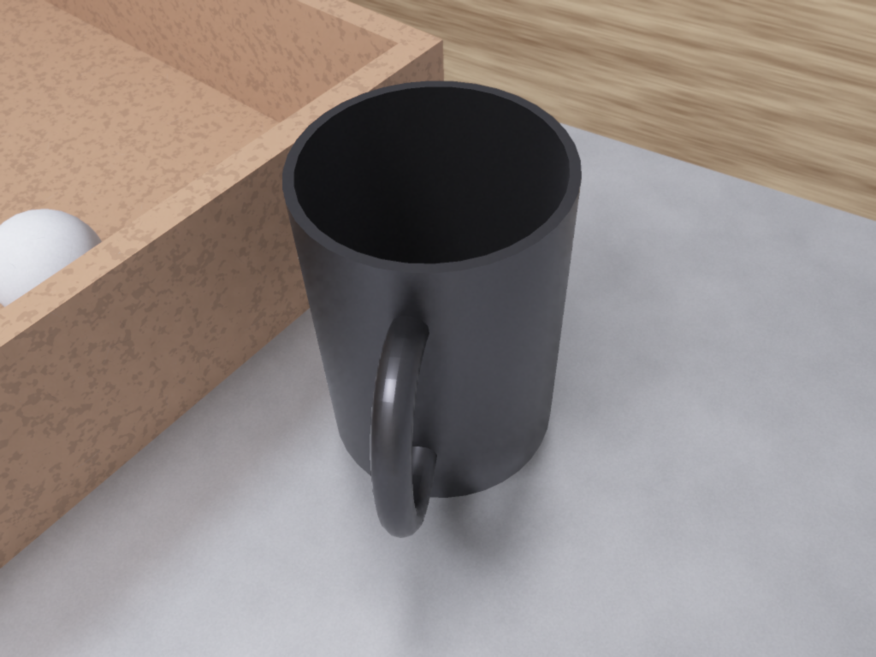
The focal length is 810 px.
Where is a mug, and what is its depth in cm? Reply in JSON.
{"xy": [467, 315], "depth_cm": 19.8}
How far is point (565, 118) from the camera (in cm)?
76.5
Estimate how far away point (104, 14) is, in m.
0.45
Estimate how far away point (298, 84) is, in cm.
36.6
